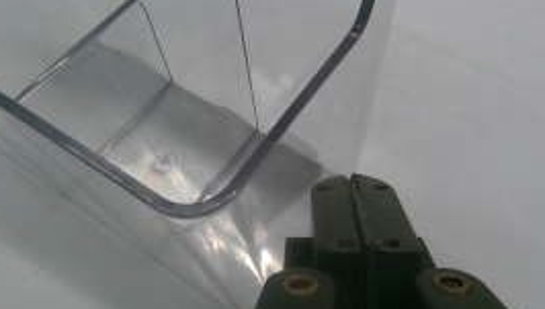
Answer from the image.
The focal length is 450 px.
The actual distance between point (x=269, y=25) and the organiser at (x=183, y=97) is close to 0.051 m.
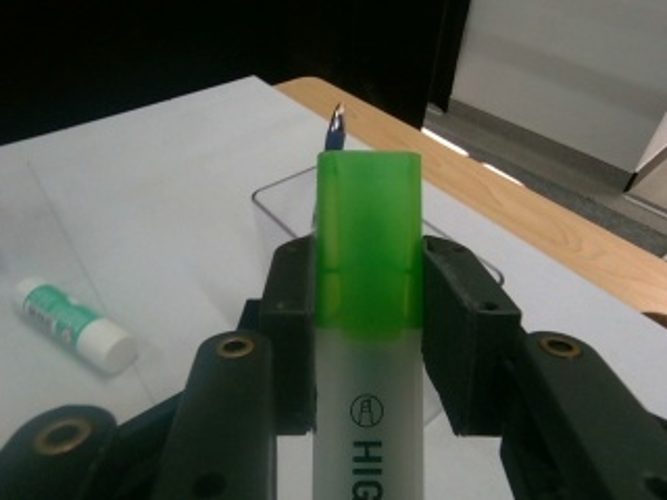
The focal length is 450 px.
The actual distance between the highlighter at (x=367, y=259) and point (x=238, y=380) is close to 0.041 m.
